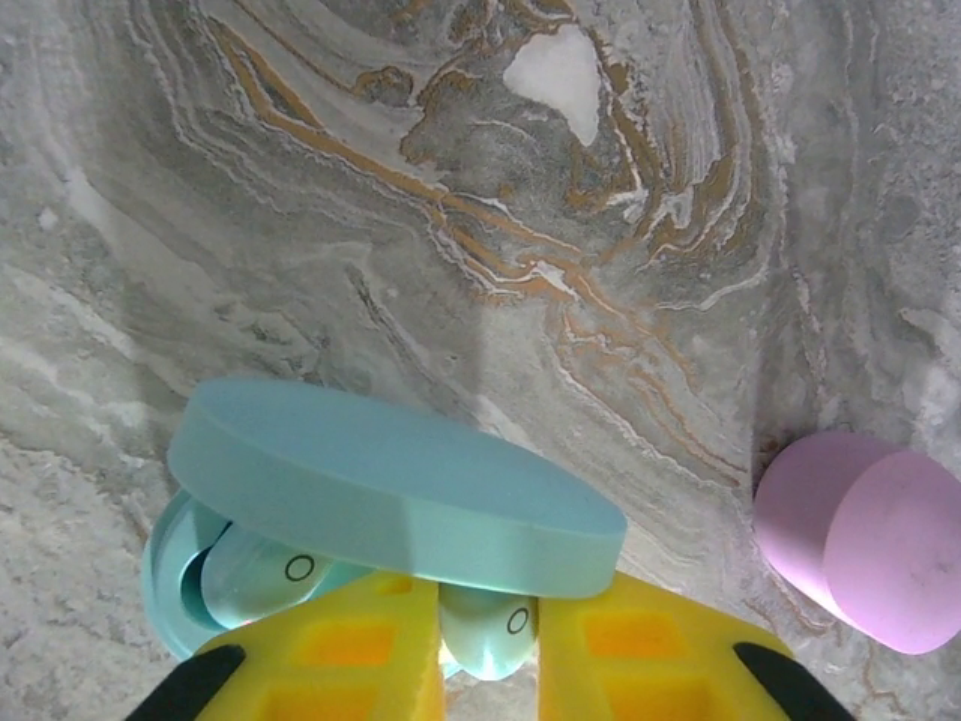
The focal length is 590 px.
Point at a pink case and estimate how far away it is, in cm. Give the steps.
Position in the image: (856, 511)
Endpoints: (828, 609), (920, 456)
Apparent span = √((920 - 828)² + (609 - 456)²) = 179 px
Actual span ≈ 3.9 cm
Depth = focal length × actual span / apparent span = 590 × 3.9 / 179 = 12.9 cm
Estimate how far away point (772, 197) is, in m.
0.131
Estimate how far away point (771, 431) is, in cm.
14.2
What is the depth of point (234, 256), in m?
0.097
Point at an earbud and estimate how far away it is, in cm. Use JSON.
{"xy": [256, 577], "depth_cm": 8.1}
